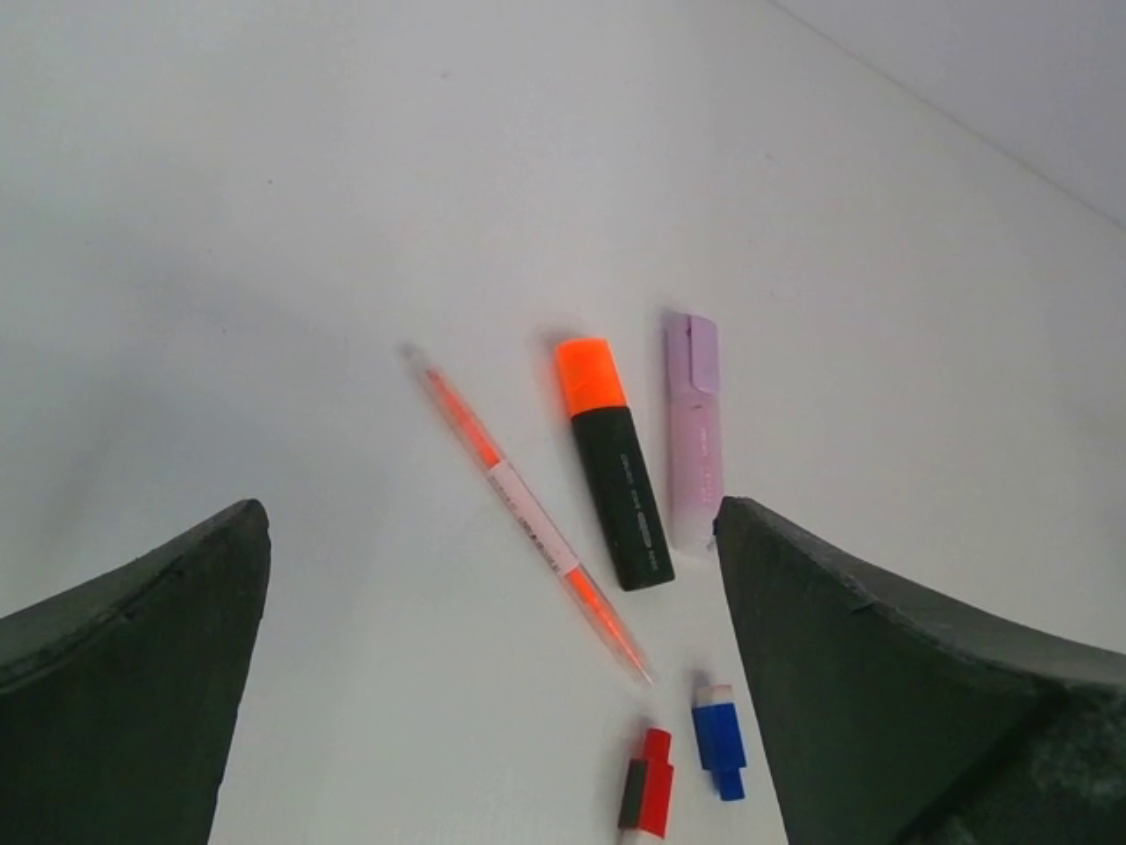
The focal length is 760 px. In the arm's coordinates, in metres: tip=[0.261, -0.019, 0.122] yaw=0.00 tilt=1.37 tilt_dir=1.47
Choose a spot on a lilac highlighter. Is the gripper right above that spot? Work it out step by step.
Lilac highlighter: at (694, 382)
Going straight down, the gripper lands at: (339, 632)
Offset right in the picture ≈ 0.149 m
Offset up in the picture ≈ 0.121 m
Picture right, in the arm's axes = (cos(yaw), sin(yaw)) = (cos(0.00), sin(0.00)) = (1.000, 0.000)
Picture up, in the arm's axes = (-sin(yaw), cos(yaw)) = (0.000, 1.000)
Move = offset right × picture right + offset up × picture up = 0.149 × (1.000, 0.000) + 0.121 × (0.000, 1.000) = (0.149, 0.121) m
Goal = tip + move = (0.261, -0.019) + (0.149, 0.121) = (0.410, 0.102) m
Distance to move = √(0.149² + 0.121²) = 0.192 m
Lined up (within 0.02 m)? 0.192 ≥ 0.02, so no
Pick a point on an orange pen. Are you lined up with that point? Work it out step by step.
Orange pen: at (460, 418)
Going straight down, the gripper lands at: (339, 632)
Offset right in the picture ≈ 0.039 m
Offset up in the picture ≈ 0.085 m
Picture right, in the arm's axes = (cos(yaw), sin(yaw)) = (cos(0.00), sin(0.00)) = (1.000, 0.000)
Picture up, in the arm's axes = (-sin(yaw), cos(yaw)) = (0.000, 1.000)
Move = offset right × picture right + offset up × picture up = 0.039 × (1.000, 0.000) + 0.085 × (0.000, 1.000) = (0.039, 0.085) m
Goal = tip + move = (0.261, -0.019) + (0.039, 0.085) = (0.300, 0.066) m
Distance to move = √(0.039² + 0.085²) = 0.094 m
Lined up (within 0.02 m)? 0.094 ≥ 0.02, so no
